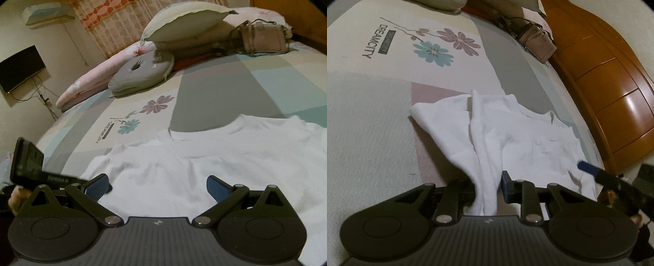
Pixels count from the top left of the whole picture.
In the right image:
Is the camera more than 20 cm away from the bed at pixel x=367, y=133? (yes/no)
no

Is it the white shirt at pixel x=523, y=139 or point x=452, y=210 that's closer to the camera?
point x=452, y=210

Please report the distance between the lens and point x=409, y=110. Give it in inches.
5.4 in

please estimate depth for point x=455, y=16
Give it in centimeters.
33.6 cm

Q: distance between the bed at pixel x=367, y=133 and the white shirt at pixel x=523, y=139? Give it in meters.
0.185 m

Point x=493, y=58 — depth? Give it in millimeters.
335 mm

